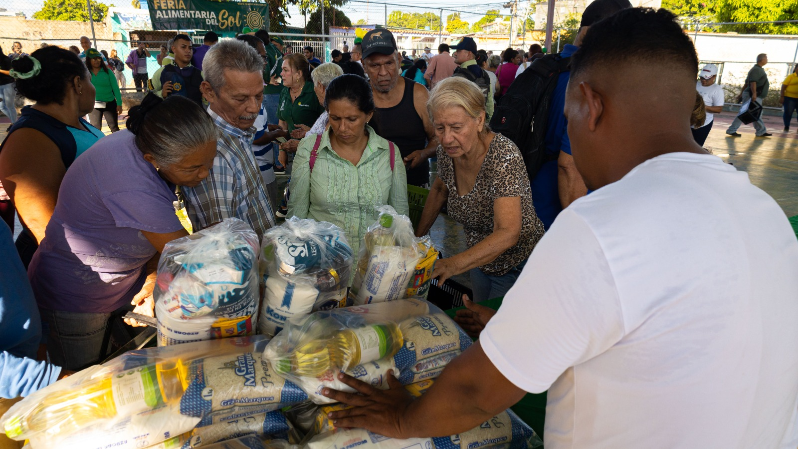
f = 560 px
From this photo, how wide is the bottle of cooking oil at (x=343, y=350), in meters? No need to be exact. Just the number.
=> 0.07
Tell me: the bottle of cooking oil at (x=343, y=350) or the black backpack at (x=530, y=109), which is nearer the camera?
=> bottle of cooking oil
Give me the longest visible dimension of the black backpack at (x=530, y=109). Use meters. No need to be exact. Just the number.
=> 0.49
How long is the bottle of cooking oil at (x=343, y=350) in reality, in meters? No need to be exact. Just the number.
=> 0.25
